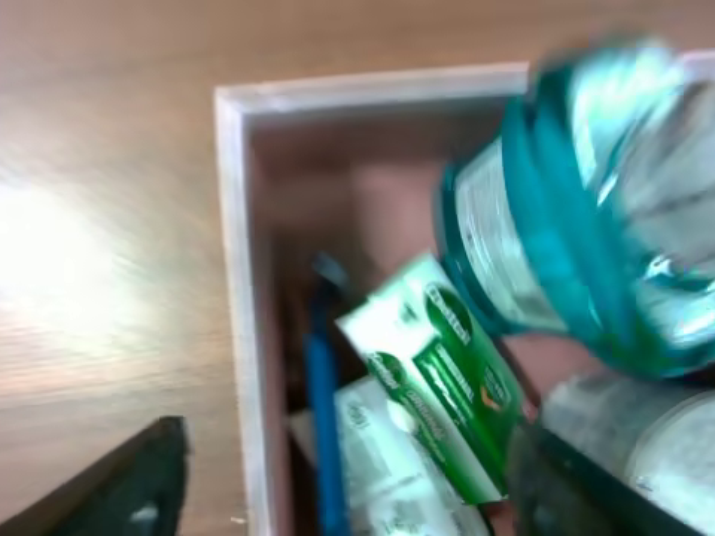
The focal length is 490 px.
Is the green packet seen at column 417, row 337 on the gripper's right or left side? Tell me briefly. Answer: The green packet is positioned to the gripper's right.
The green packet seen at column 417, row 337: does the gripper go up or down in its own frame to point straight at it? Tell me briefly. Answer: Move the gripper down.
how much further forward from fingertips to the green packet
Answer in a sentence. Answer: In the pointing direction, the distance still to close between the jaws and the green packet is 8.1 cm.
